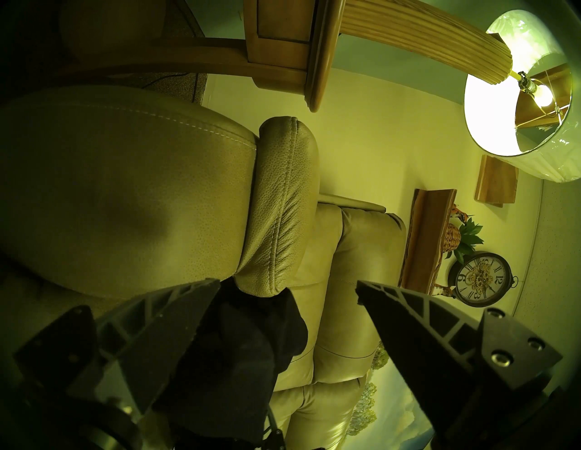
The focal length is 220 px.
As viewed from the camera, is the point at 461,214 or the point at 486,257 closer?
the point at 461,214

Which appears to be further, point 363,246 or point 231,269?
point 363,246

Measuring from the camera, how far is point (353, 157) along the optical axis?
1236mm

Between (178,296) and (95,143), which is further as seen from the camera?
(95,143)

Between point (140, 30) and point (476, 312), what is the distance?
219.4cm

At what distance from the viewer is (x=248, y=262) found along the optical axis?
0.212 meters

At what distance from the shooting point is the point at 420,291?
1094mm

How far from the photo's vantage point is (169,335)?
0.077m

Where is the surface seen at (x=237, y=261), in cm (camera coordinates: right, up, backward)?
(-4.8, -3.6, -20.6)

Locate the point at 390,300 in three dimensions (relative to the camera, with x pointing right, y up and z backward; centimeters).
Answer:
(4.1, -3.1, -8.4)

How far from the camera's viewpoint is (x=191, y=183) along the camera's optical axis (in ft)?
0.464

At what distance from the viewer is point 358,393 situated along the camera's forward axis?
87.3cm

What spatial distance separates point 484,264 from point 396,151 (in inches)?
36.97

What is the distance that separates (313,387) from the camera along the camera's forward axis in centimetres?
79.7

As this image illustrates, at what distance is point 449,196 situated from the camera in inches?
40.86

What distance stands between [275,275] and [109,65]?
0.505 meters

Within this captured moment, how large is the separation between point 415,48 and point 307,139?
449 mm

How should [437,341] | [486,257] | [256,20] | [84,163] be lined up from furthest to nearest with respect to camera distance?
[486,257] > [256,20] > [84,163] > [437,341]

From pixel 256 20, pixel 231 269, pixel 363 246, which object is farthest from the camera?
pixel 363 246

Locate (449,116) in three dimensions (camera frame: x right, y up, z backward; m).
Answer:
(1.002, 0.665, -1.214)

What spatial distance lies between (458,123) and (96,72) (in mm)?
1728

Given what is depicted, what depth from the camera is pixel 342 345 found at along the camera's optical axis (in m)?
0.769

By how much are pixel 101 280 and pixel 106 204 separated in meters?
0.051
